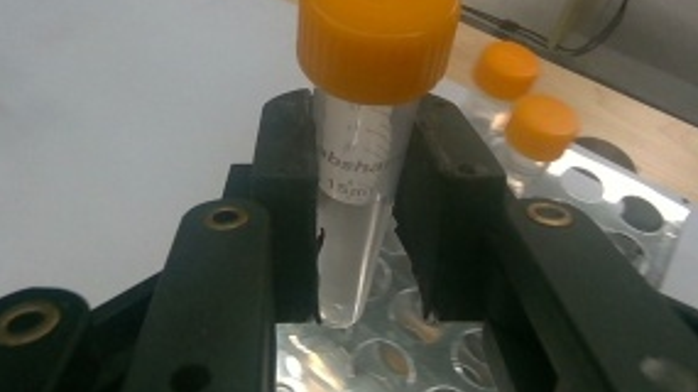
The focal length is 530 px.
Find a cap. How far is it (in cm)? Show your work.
Location: (508, 62)
Opposite edges: (483, 56), (529, 84)
Apparent size = √((529 − 483)² + (84 − 56)²) = 54 px
Physical size ≈ 1.8 cm
Depth = focal length × physical size ÷ apparent size = 530 × 1.8 ÷ 54 = 17.7 cm
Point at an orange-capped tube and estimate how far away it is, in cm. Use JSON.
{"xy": [378, 25], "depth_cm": 6.3}
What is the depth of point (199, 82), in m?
0.357
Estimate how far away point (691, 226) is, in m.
0.301
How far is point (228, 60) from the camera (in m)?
0.374
